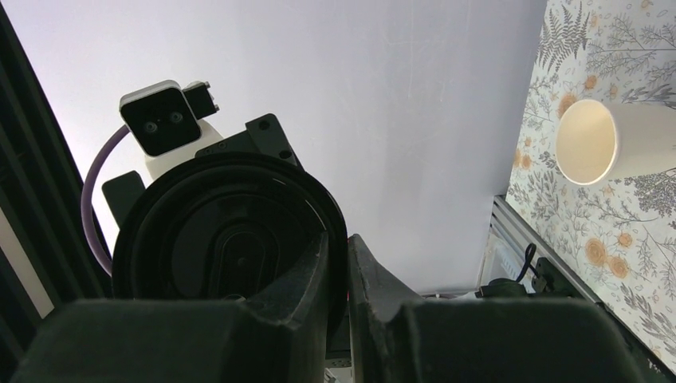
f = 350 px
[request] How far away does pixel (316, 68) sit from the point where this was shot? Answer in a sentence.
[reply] Relative to the camera, pixel (316, 68) sits at a depth of 64.8 centimeters.
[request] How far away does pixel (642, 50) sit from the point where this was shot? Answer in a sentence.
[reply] Relative to the camera, pixel (642, 50) sits at a depth of 40.2 centimeters.
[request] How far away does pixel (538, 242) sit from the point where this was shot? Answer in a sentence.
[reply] Relative to the camera, pixel (538, 242) sits at a depth of 62.2 centimeters.
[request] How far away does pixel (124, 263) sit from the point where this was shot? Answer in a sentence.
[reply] Relative to the camera, pixel (124, 263) sits at a depth of 12.9 centimeters.
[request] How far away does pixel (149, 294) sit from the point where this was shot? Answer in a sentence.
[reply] Relative to the camera, pixel (149, 294) sits at a depth of 13.6 centimeters.
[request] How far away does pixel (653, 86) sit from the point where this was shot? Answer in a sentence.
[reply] Relative to the camera, pixel (653, 86) sits at a depth of 39.1 centimeters.
